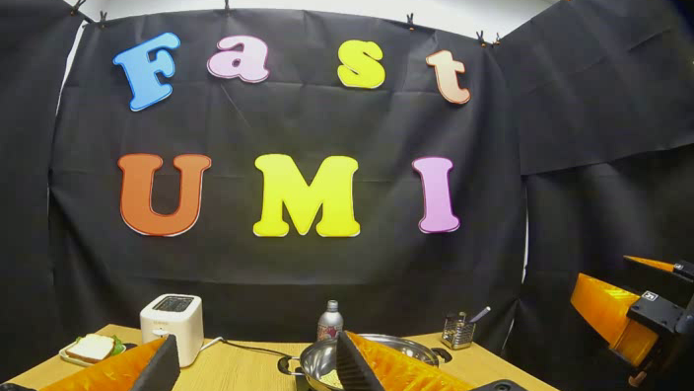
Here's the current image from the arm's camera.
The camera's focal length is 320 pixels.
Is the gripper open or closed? It's open.
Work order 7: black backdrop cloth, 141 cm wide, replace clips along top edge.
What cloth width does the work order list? The work order lists a width of 141 cm.
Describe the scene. A wooden table stands in front of a black cloth backdrop with colorful letters reading "Fast UMI". On the table are a white toaster, bread on a plate, a bottle, a metal pan and a wire-mesh holder. Orange and black gripper fingers show at the bottom, and another gripper is visible on the right.
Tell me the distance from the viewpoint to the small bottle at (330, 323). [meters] 0.685 metres
